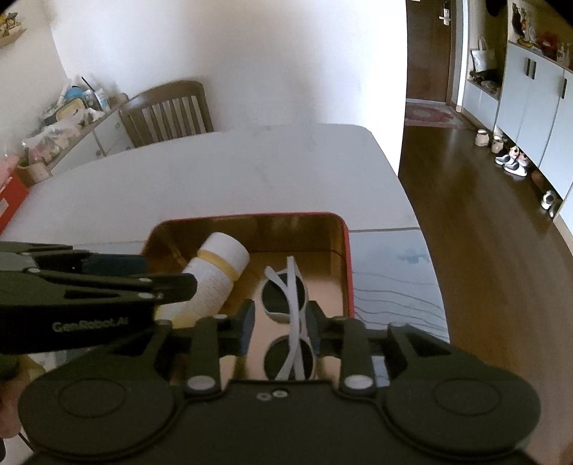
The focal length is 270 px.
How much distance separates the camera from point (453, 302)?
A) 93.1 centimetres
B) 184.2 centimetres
A)
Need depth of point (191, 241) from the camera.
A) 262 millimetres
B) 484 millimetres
A)
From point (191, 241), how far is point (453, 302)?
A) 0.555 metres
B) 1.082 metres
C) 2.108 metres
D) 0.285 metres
B)
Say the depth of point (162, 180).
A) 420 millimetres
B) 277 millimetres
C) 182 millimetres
A)
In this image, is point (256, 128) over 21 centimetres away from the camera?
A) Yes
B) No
A)
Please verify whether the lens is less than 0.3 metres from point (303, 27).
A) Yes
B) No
B)
